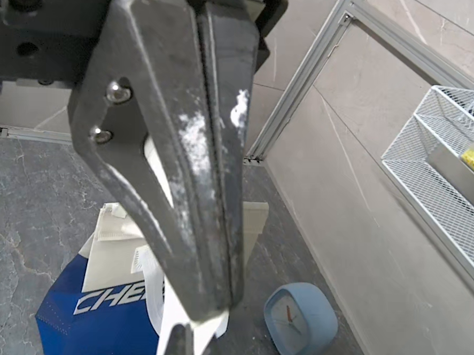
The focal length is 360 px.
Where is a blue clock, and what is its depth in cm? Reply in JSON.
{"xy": [300, 316], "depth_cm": 54.1}
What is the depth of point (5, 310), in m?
0.466
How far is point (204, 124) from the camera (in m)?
0.090
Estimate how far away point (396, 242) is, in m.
0.645
